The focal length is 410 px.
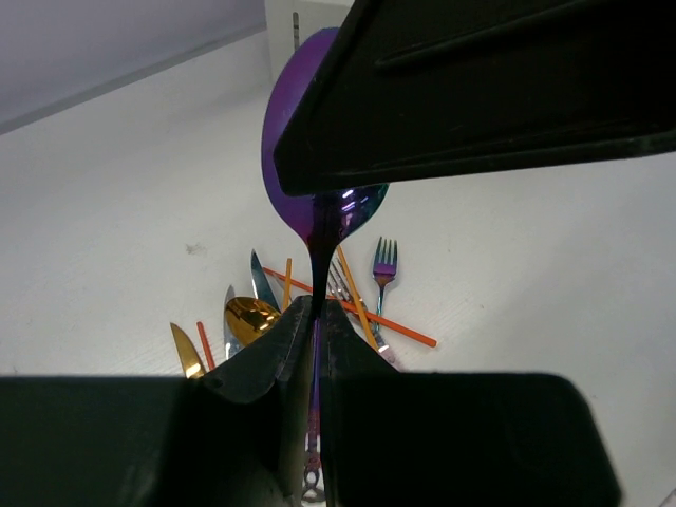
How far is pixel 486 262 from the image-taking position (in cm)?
44.2

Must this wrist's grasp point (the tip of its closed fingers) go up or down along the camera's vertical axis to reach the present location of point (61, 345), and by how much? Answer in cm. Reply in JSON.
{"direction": "down", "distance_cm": 6.4}

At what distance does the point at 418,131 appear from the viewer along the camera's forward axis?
83 mm

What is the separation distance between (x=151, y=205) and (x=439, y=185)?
327 millimetres

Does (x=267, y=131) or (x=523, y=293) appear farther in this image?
(x=523, y=293)

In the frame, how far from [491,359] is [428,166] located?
0.362 m

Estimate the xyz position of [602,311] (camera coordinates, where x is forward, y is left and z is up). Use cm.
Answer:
(42.5, -27.9, -5.3)

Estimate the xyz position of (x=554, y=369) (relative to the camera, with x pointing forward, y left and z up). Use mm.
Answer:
(397, -213, -106)

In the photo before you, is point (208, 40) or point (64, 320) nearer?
point (64, 320)

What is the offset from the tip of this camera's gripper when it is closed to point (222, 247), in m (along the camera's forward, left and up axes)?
(0.286, 0.112, 0.030)

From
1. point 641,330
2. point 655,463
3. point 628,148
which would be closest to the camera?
point 628,148

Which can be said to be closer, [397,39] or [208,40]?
[397,39]

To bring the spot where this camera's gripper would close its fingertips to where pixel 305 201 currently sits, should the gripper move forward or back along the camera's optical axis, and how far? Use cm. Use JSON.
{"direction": "back", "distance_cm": 2.5}

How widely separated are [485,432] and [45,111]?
634mm

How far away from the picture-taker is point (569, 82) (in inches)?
2.67

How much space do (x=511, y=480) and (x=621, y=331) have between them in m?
0.482

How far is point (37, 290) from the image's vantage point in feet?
1.333

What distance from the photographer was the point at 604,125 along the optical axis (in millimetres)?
64

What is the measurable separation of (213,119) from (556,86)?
49.8 cm

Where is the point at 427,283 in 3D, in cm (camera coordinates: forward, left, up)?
(42.9, -9.7, -2.4)

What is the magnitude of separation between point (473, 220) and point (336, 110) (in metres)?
0.406

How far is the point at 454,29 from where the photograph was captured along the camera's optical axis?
0.241 feet

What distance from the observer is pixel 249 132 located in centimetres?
50.2

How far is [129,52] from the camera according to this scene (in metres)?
0.530

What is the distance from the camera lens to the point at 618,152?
0.064 metres

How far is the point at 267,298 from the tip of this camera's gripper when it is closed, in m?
0.249

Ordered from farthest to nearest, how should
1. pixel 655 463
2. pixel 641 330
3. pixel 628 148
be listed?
pixel 641 330 → pixel 655 463 → pixel 628 148
